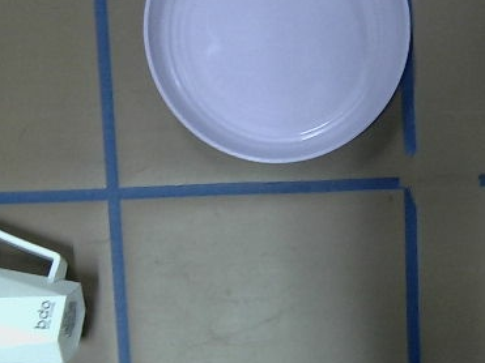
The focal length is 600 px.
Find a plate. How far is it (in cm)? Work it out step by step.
Pixel: (277, 20)
Edges: (144, 31), (409, 31)
Span in pixels = 409 - 144 = 265 px
Actual span ≈ 20.0 cm
Depth = focal length · actual span / span in pixels = 600 · 20.0 / 265 = 45.3 cm
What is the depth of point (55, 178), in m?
0.490
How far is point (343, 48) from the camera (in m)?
0.477
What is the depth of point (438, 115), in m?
0.485
